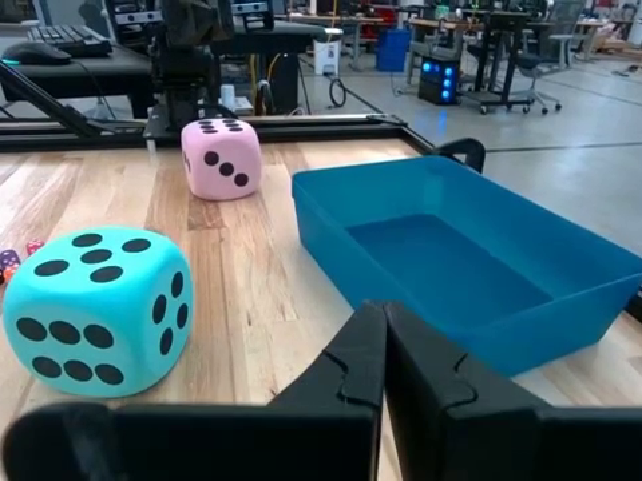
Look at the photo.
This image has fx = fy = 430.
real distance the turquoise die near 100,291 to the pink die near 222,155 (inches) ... 11.4
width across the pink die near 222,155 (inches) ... 3.5
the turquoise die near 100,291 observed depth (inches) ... 9.0
